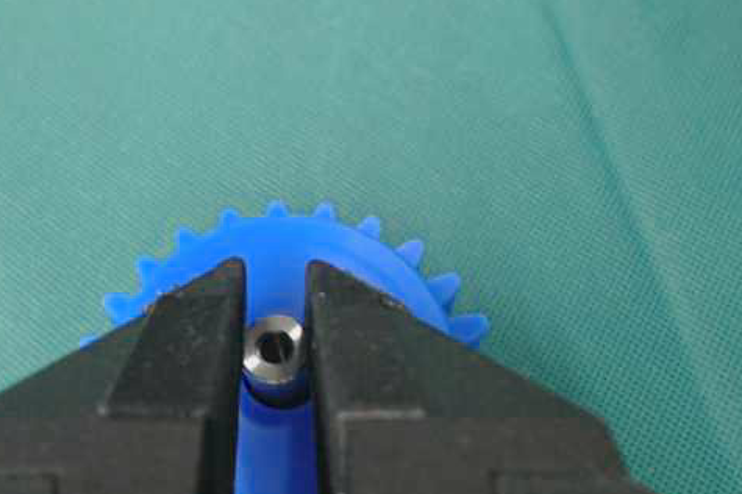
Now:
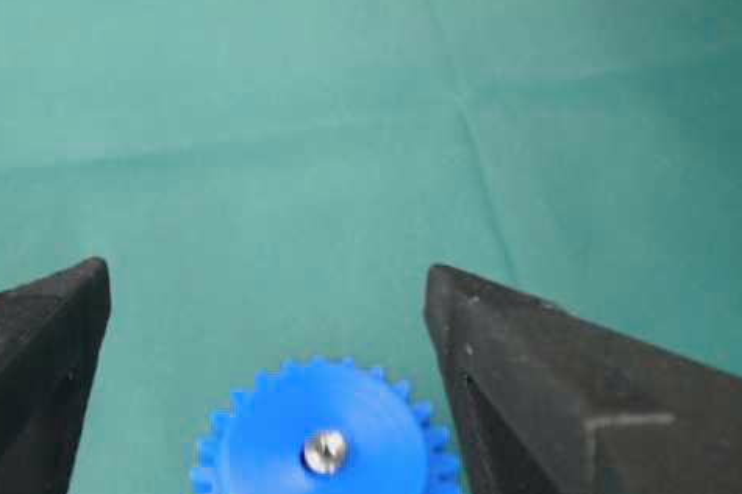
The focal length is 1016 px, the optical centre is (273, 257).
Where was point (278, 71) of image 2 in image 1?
out of view
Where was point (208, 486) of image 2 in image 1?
hidden
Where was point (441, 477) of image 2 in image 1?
hidden
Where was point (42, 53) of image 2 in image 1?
out of view
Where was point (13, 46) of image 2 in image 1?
out of view
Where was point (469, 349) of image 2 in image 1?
on the gripper
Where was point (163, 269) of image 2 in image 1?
[47, 71]
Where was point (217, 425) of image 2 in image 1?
[113, 313]
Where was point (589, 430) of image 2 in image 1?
on the gripper
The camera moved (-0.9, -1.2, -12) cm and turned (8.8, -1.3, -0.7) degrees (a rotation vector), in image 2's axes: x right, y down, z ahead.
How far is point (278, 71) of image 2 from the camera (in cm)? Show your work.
In image 1: out of view, so can't triangulate
Depth by eye ~ 42.9 cm
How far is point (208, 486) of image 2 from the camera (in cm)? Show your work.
In image 1: hidden, so can't triangulate
Depth by eye ~ 29.8 cm
